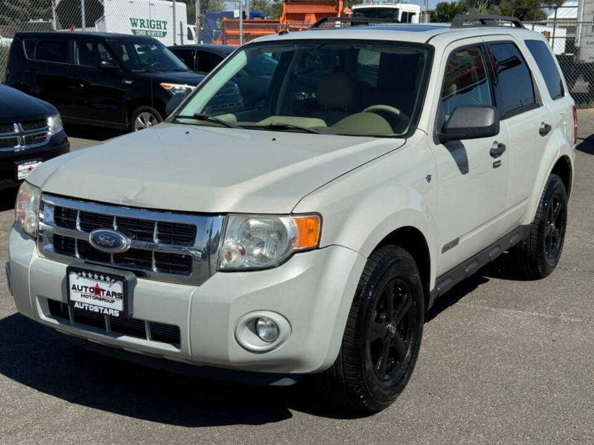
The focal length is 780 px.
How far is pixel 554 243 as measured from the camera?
6.16 metres

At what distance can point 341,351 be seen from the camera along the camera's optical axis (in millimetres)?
3402

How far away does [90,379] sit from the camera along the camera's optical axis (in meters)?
4.12

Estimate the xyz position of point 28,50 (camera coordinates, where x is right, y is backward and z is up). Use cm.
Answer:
(-454, -1323, 291)

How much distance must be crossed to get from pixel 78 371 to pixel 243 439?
1180 mm

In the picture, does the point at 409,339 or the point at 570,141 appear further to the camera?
the point at 570,141

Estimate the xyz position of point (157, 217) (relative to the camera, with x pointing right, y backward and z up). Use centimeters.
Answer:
(-58, -327, 2)

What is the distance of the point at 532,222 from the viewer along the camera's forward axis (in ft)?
18.4

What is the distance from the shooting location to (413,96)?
14.3 ft

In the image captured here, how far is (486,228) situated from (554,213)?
1.47 m

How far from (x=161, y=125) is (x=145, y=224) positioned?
5.03 ft

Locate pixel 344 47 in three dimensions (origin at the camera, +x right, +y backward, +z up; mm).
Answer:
(285, -4711, 1058)

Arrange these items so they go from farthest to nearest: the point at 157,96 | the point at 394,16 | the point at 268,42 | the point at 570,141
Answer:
1. the point at 394,16
2. the point at 157,96
3. the point at 570,141
4. the point at 268,42

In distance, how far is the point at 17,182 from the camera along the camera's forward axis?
7504 millimetres

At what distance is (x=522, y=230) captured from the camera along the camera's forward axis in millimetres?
5523

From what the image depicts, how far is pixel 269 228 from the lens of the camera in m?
3.22

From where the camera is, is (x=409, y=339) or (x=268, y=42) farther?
(x=268, y=42)

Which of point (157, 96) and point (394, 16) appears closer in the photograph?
point (157, 96)

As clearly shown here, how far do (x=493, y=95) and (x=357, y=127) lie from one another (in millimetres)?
1172

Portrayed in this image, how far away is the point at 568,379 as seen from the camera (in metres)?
4.18

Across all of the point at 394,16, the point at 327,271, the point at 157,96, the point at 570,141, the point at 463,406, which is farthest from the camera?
the point at 394,16

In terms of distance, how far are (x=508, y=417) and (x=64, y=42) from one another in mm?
11154

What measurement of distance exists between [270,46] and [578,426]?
295 cm
